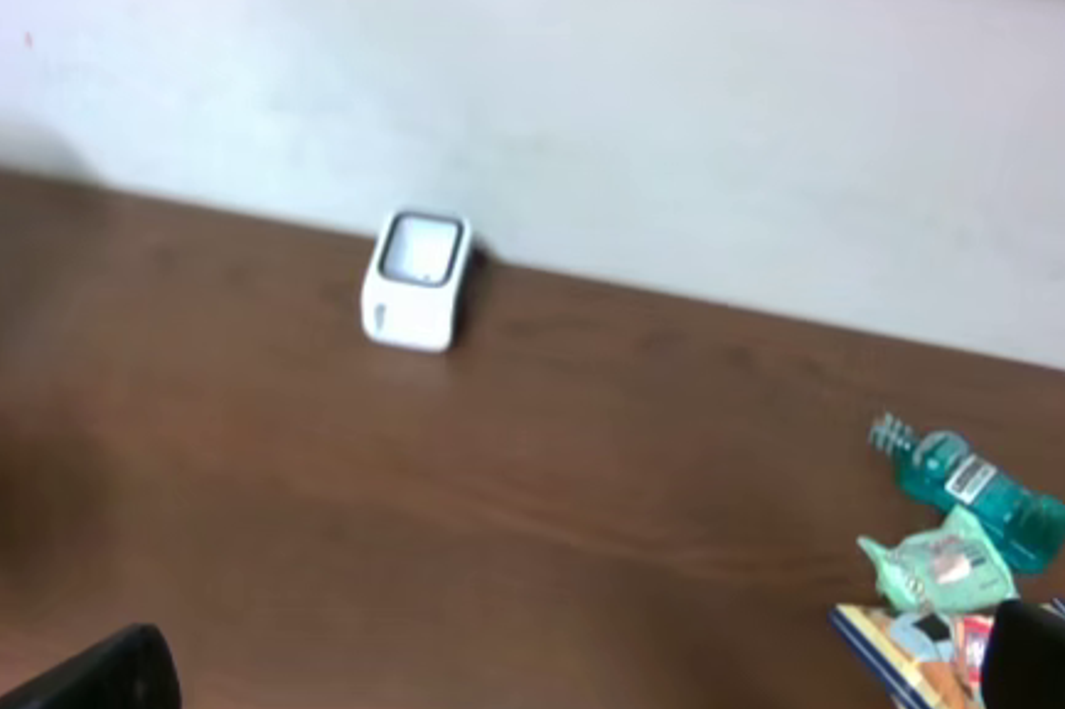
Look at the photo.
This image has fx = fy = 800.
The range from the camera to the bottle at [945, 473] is 68.4cm.
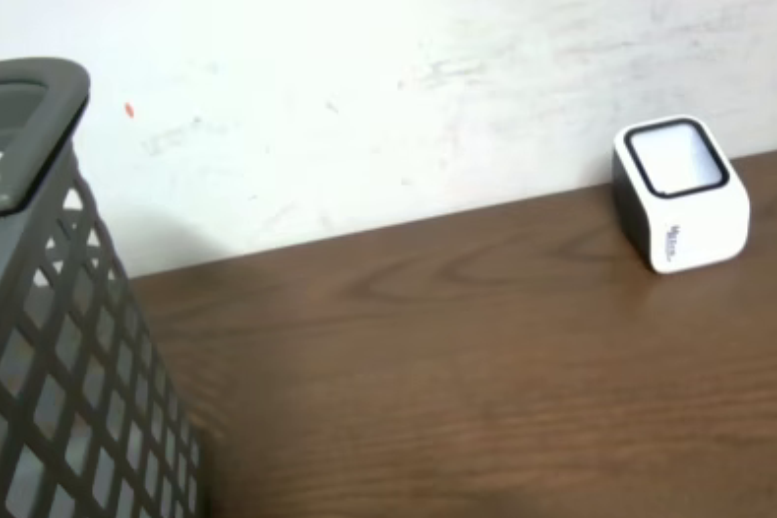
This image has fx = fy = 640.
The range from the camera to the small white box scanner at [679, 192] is 53.2cm.
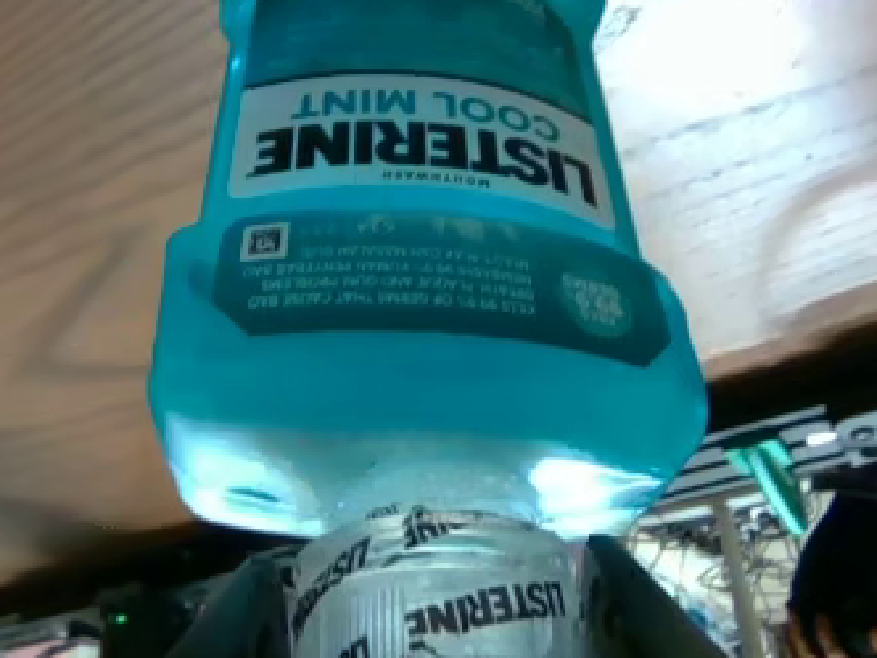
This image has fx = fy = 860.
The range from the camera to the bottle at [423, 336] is 10.2cm.
